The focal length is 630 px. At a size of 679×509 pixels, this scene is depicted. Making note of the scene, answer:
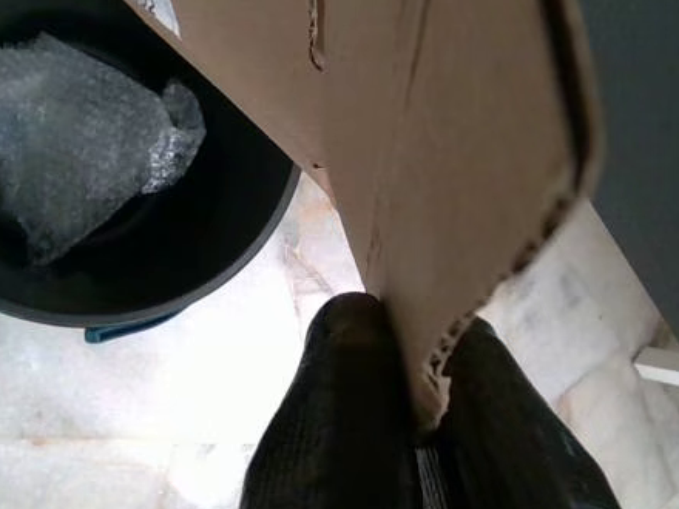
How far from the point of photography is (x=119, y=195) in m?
0.510

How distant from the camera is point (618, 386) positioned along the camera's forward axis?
1.039 meters

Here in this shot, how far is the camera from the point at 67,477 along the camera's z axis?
0.646 m

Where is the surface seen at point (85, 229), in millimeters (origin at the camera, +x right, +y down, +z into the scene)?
(-209, -20, 500)

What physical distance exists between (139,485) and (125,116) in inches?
16.69

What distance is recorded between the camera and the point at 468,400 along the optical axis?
6.7 centimetres

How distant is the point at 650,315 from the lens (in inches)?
41.51

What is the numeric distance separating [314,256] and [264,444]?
69.9cm

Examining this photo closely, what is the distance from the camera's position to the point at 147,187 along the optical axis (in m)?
0.514

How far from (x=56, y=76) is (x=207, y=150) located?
13.0 centimetres

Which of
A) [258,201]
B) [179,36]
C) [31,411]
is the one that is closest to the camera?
[179,36]

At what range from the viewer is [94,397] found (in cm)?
65.1

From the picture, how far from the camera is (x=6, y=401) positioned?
0.611 m

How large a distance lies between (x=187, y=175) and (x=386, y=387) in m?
0.478

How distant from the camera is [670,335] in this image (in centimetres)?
108.5

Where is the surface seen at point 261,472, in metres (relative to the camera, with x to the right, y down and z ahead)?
(-0.008, 0.022, 0.061)

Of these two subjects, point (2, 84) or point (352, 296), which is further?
point (2, 84)

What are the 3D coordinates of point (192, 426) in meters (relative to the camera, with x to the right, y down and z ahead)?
(-0.171, 0.200, 0.708)

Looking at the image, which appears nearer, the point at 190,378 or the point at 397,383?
the point at 397,383

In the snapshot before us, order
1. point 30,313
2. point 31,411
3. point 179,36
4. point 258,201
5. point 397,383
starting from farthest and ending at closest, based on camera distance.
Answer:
point 31,411 > point 258,201 > point 30,313 > point 179,36 > point 397,383

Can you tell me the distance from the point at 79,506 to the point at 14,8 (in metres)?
0.503

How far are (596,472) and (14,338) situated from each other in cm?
65.3

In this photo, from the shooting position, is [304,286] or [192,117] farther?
[304,286]
